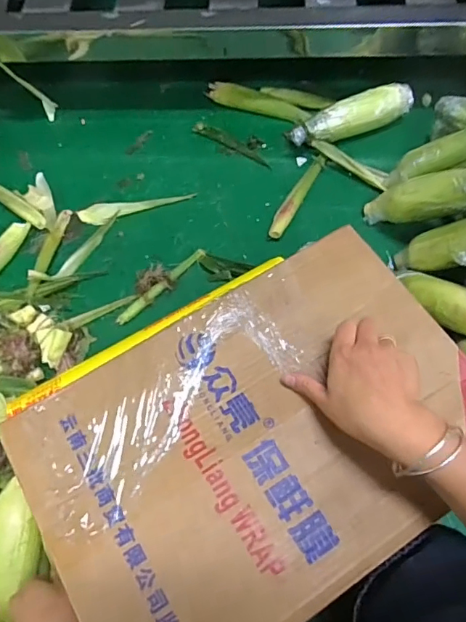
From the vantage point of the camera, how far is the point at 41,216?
2.681 ft

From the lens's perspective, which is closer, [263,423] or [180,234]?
[263,423]

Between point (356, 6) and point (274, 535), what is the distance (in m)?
0.809

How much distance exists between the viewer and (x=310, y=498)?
0.396 m

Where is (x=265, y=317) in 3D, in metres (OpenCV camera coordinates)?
(0.035, 0.009, 0.478)

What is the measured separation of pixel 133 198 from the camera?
2.762ft

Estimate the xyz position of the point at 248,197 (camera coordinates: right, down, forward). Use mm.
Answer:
(29, -197, 826)

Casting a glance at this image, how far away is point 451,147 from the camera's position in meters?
0.709

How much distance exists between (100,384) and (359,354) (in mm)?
255

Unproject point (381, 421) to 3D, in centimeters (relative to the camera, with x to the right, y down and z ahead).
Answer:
(11.9, 8.9, 35.3)

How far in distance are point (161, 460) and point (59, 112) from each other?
2.568ft

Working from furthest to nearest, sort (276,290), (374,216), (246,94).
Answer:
(246,94), (374,216), (276,290)

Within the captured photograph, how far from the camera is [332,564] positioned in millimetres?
367

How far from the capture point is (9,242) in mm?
793

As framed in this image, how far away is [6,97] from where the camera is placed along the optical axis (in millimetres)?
960

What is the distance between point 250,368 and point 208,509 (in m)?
0.140

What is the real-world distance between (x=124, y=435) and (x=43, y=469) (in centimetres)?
7.7

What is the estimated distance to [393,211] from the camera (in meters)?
0.720

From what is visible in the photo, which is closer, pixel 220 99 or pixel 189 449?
pixel 189 449

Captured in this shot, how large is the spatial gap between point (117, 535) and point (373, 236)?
1.954 ft

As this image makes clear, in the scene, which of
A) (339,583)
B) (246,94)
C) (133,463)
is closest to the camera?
(339,583)

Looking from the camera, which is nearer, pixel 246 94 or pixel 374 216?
pixel 374 216

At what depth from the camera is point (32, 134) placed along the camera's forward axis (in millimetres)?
918
